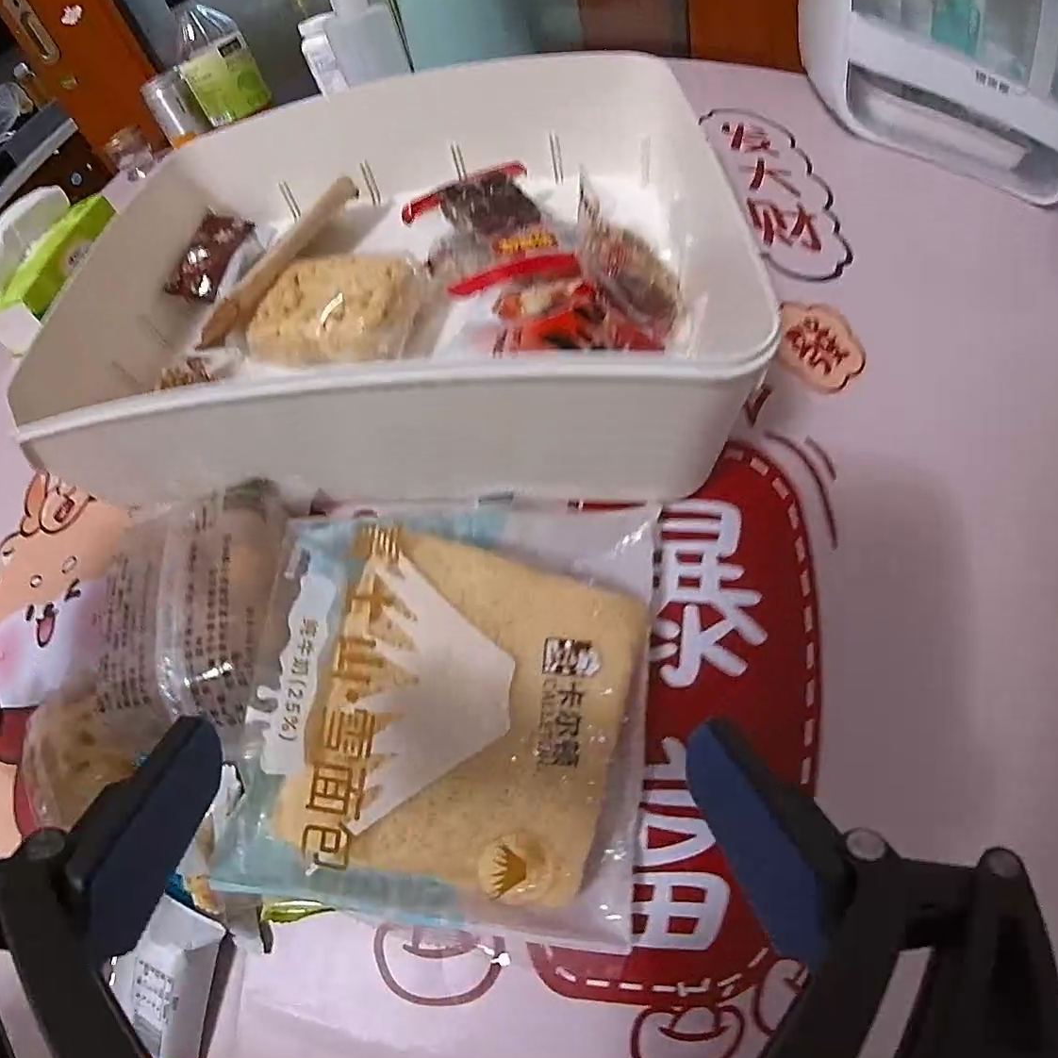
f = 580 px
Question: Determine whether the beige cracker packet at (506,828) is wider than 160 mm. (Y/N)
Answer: N

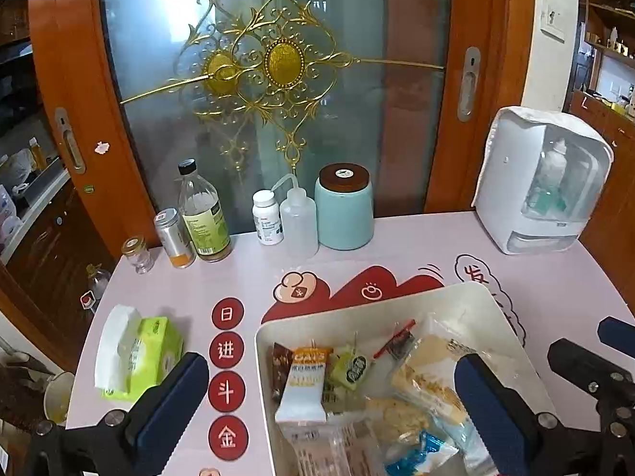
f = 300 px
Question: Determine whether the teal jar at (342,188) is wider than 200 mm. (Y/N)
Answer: N

